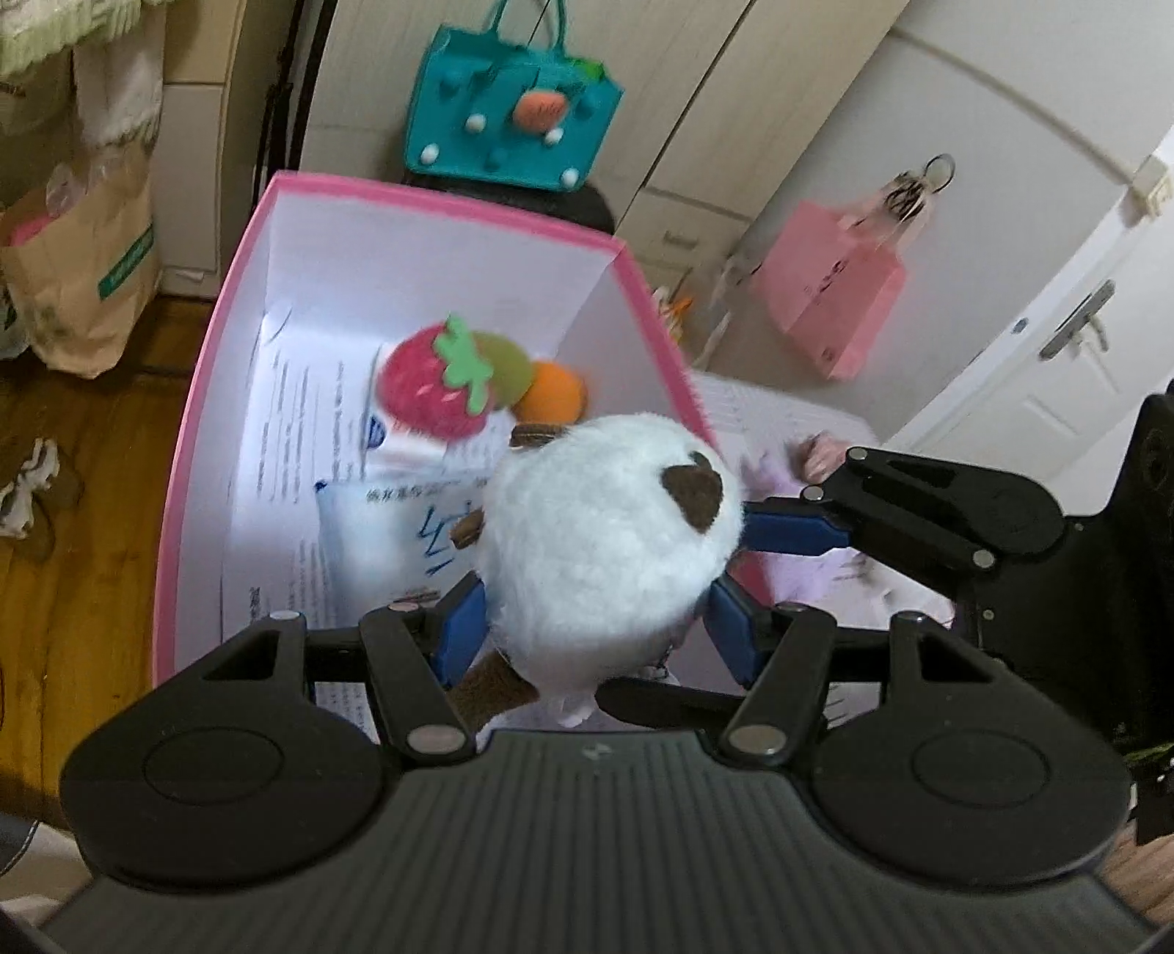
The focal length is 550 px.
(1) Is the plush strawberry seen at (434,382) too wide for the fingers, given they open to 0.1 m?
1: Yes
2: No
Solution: 2
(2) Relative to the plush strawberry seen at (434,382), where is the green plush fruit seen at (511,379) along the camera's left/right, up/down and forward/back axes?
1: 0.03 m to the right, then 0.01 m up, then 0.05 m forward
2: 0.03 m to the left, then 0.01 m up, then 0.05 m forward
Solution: 1
